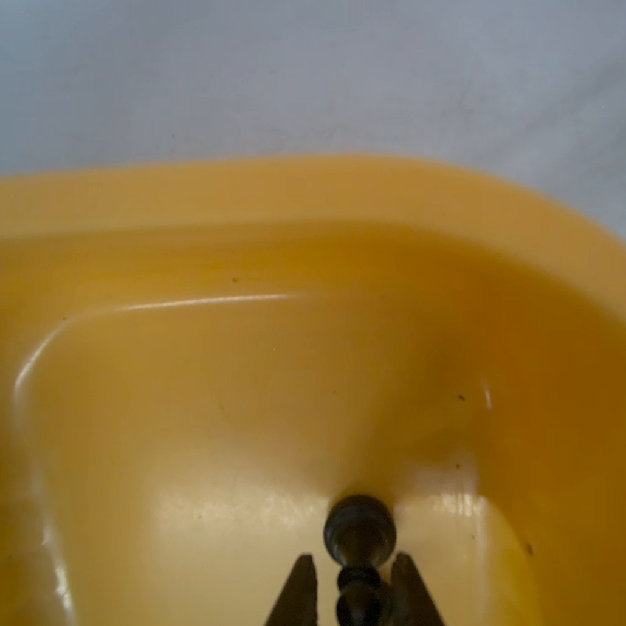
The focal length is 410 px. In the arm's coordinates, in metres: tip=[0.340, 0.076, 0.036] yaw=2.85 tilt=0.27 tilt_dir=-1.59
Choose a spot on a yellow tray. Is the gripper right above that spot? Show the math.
Yellow tray: pixel (99, 371)
Spot straight below the gripper: (349, 541)
Error right in the picture ≈ -0.068 m
Error up in the picture ≈ 0.040 m
Picture right, in the arm's axes = (cos(yaw), sin(yaw)) = (cos(2.85), sin(2.85)) = (-0.958, 0.287)
Picture up, in the arm's axes = (-sin(yaw), cos(yaw)) = (-0.287, -0.958)
Move = error right · picture right + error up · picture up = -0.068 · (-0.958, 0.287) + 0.040 · (-0.287, -0.958) = (0.054, -0.058) m
Target = tip + move = (0.340, 0.076) + (0.054, -0.058) = (0.394, 0.018) m
Distance to move = √(0.054² + (-0.058)²) = 0.079 m
Lined up (within 0.02 m)? 0.079 ≥ 0.02, so no
